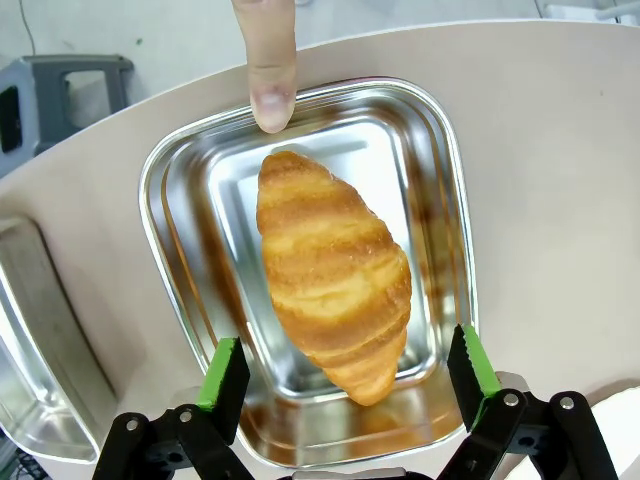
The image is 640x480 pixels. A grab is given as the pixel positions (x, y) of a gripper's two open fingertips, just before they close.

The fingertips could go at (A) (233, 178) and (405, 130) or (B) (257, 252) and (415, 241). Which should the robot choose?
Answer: B

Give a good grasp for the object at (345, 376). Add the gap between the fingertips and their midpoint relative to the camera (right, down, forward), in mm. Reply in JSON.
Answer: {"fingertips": [[260, 303], [427, 274]], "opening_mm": 83, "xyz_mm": [11, 22, 174]}

